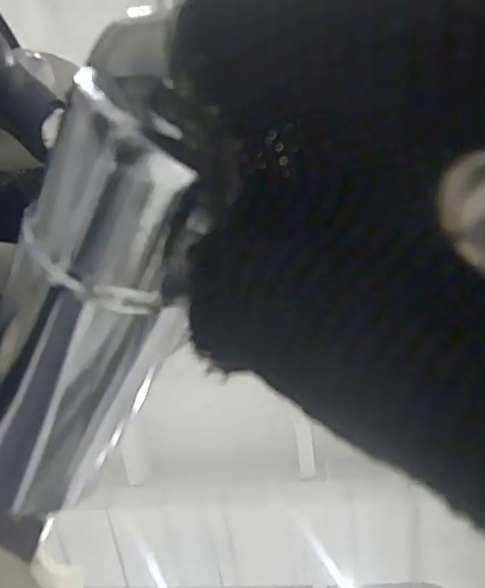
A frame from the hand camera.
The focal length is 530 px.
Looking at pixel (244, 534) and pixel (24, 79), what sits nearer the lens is pixel (24, 79).
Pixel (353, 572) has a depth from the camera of four hundred forty-eight centimetres.
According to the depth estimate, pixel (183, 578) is four hundred forty-one centimetres from the camera.
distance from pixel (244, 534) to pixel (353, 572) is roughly eighty-eight centimetres
